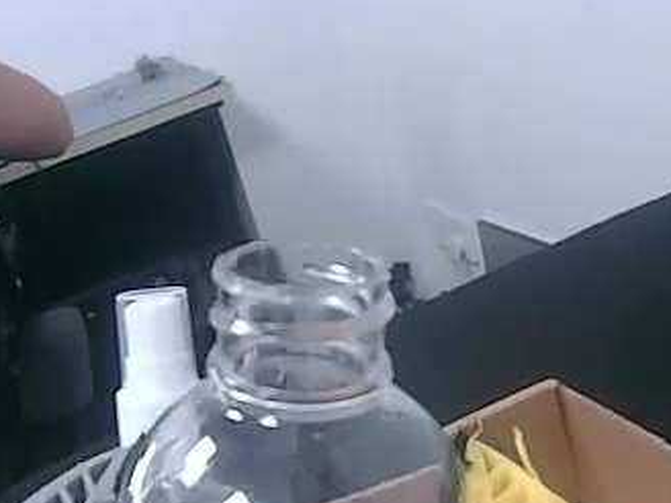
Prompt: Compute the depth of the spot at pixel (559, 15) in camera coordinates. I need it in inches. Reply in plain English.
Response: The spot at pixel (559, 15) lies at roughly 44.4 in from the camera.

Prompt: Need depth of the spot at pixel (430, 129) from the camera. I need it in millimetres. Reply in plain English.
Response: Measured from the camera, the spot at pixel (430, 129) is 1492 mm away.

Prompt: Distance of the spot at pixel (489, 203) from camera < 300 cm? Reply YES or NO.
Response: YES

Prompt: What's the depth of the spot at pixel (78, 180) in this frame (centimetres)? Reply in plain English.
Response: The range from the camera to the spot at pixel (78, 180) is 151.5 cm.

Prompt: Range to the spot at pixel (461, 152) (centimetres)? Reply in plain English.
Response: In camera coordinates, the spot at pixel (461, 152) has a depth of 143.1 cm.

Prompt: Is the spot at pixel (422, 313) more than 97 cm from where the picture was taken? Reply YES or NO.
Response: NO

